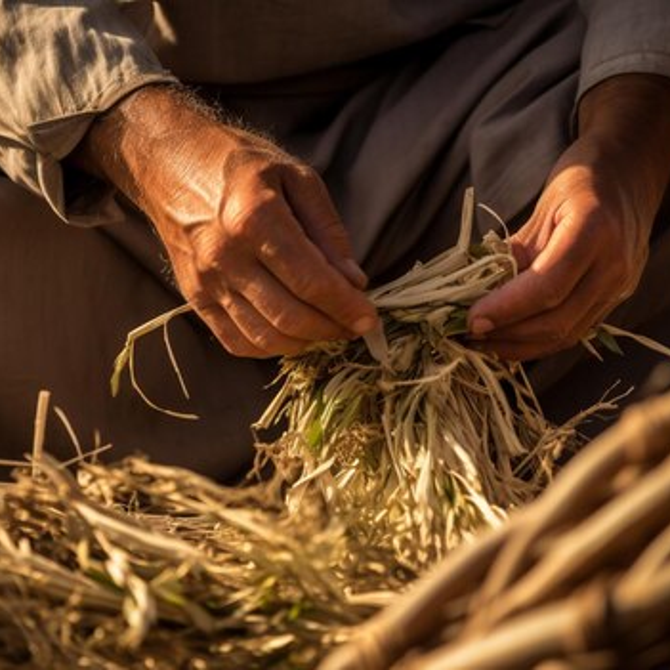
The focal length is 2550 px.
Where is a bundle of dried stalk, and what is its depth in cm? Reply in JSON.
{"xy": [411, 415], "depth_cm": 146.4}
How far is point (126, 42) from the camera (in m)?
1.542
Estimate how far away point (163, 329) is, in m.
1.679
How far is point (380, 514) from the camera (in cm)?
143.5
